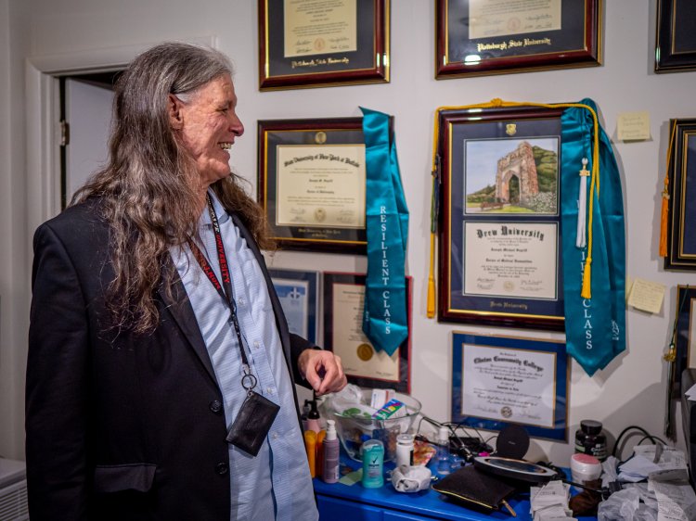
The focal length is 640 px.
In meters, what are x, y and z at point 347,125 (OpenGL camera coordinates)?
(0.00, 0.45, -2.10)

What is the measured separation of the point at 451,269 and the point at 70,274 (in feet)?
3.93

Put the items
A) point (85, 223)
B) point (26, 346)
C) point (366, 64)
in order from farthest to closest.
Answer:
1. point (26, 346)
2. point (366, 64)
3. point (85, 223)

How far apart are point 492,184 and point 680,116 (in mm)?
536

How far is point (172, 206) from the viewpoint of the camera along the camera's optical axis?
128cm

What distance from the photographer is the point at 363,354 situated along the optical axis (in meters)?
2.16

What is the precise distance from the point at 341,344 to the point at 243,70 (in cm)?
103

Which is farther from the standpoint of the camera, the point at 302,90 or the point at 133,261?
the point at 302,90

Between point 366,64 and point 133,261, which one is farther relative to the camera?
point 366,64

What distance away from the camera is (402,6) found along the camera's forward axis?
201 centimetres

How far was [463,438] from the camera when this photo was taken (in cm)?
201

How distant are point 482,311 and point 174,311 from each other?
1.07 meters

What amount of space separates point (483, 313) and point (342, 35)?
3.33 ft

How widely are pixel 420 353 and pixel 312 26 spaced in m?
1.15

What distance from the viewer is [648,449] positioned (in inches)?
68.3

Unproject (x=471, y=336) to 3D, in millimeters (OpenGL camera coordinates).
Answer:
(390, -241, -1999)

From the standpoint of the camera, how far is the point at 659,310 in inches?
69.9

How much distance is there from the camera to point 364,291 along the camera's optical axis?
2146 millimetres

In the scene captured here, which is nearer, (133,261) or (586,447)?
(133,261)

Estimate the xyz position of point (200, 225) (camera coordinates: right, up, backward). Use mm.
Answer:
(-322, 76, -1391)

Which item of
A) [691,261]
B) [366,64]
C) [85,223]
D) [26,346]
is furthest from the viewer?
[26,346]

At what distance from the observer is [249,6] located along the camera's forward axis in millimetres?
2238

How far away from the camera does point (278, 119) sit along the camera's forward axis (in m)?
2.22
